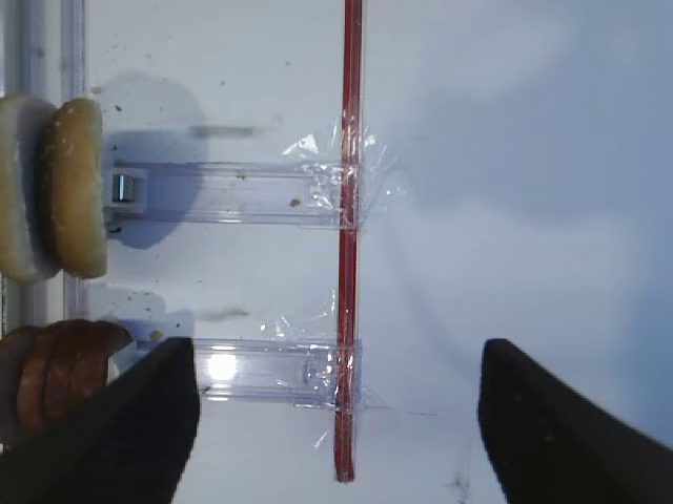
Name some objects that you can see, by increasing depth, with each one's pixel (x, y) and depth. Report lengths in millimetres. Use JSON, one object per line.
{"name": "bread bun", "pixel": [24, 256], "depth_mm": 223}
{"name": "bread bun", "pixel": [72, 197], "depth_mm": 226}
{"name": "bread bun", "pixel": [15, 347], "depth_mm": 256}
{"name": "red strip", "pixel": [354, 109], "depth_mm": 300}
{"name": "clear plastic rail", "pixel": [305, 193], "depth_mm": 305}
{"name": "clear plastic rail", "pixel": [303, 374], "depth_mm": 311}

